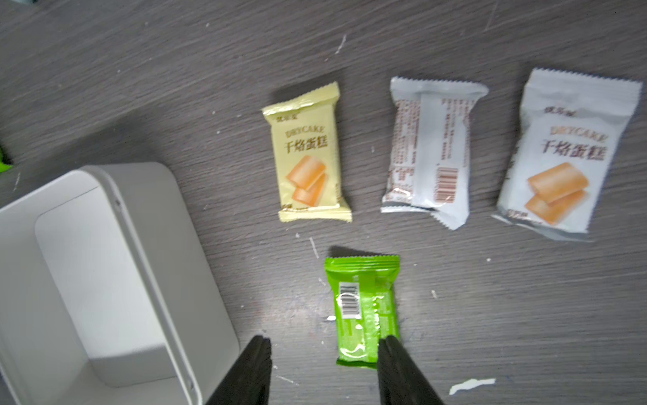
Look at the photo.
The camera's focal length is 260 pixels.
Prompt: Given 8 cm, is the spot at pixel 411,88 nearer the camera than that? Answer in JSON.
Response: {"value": false}

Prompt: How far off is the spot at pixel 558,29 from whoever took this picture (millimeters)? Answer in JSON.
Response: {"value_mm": 144}

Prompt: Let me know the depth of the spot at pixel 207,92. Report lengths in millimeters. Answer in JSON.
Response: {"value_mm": 206}

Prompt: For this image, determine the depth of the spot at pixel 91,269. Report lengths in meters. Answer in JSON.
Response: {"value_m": 0.257}

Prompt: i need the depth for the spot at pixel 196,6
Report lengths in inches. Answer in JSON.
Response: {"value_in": 7.7}

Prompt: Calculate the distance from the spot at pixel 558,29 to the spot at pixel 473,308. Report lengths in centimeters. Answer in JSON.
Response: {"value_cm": 17.1}

